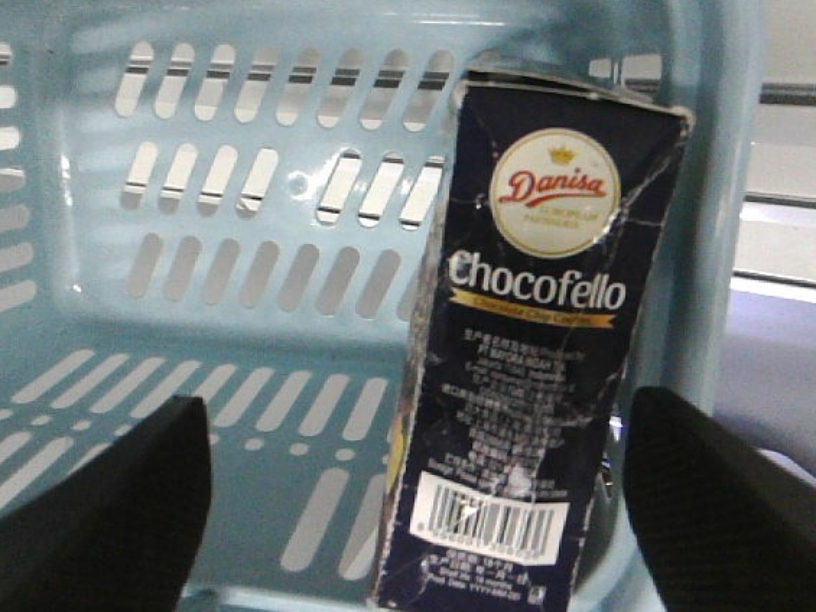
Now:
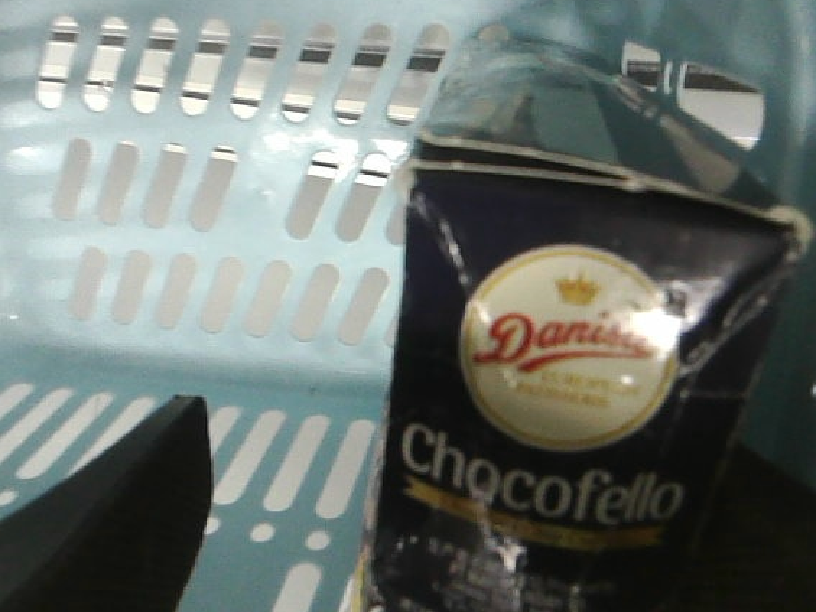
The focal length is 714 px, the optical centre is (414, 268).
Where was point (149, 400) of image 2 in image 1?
[195, 362]
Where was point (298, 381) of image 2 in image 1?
[321, 348]
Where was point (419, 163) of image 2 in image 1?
[477, 91]
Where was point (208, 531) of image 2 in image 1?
[253, 448]
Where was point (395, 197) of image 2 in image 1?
[406, 189]
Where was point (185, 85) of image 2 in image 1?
[239, 97]
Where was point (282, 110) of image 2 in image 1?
[317, 118]
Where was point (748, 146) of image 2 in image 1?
hidden
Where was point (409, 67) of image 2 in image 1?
[420, 87]
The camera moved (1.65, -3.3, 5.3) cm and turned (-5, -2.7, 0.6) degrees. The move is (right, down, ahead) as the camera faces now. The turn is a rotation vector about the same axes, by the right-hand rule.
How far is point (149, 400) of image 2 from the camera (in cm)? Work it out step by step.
Match in image 1: (195, 362)
Lens distortion: small
With the camera's turn undone = (195, 362) rotated by (5, 2.7, -0.6) degrees = (234, 300)
Disparity in y = 300 − 400 = -100 px
Pixels from centre = 300 − 268 = 32 px
Depth = (focal length × move down − pixels from centre × move ahead) / disparity = (714 × (-3.3) − 32 × 5.3) / (-100) = (-2356.2 − 169.6) / (-100) = -2525.8 / (-100) = 25.3 cm
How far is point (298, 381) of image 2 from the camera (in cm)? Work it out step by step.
Match in image 1: (321, 348)
Lens distortion: small
With the camera's turn undone = (321, 348) rotated by (5, 2.7, -0.6) degrees = (356, 286)
Disparity in y = 286 − 381 = -95 px
Pixels from centre = 286 − 268 = 18 px
Depth = (focal length × move down − pixels from centre × move ahead) / disparity = (714 × (-3.3) − 18 × 5.3) / (-95) = (-2356.2 − 95.4) / (-95) = -2451.6 / (-95) = 25.8 cm
